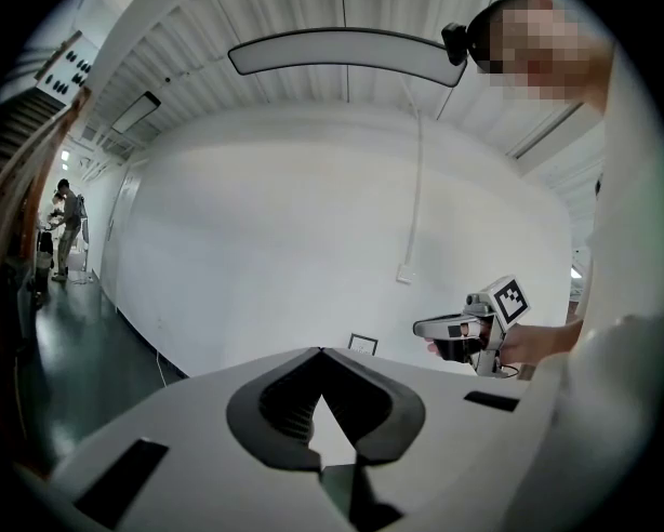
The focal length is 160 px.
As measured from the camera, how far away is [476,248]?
0.849m

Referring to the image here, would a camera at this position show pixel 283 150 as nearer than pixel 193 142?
Yes

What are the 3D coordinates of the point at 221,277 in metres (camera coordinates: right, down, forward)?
(-0.749, 0.077, 0.973)

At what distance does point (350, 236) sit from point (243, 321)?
85.1cm

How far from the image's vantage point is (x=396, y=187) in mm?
924

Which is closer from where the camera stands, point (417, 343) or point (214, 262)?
point (417, 343)

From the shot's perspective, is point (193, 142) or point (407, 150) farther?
point (193, 142)

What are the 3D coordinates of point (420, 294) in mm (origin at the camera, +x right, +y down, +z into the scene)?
(498, 161, 858)

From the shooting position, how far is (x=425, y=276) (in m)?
0.865

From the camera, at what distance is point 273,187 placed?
0.995 meters

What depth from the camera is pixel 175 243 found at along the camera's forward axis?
3.427ft

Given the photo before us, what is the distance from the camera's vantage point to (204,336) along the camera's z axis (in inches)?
37.36

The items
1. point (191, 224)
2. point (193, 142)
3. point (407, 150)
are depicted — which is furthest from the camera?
point (193, 142)

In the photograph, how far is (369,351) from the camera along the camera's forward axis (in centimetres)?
82.4

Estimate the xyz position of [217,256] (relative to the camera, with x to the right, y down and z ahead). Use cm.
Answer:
(-78.9, -6.4, 98.9)

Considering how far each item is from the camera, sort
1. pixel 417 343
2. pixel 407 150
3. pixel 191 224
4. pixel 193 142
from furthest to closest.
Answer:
pixel 193 142 > pixel 191 224 > pixel 407 150 > pixel 417 343

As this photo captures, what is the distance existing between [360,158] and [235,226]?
37.73 inches

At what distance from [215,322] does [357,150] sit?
5.018 feet

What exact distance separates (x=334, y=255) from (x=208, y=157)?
148.2 cm

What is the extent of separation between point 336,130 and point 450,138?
0.888m

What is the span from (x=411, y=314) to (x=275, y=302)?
2.589 feet

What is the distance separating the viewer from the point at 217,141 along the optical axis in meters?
1.106

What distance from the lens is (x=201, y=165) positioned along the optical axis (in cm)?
109.4
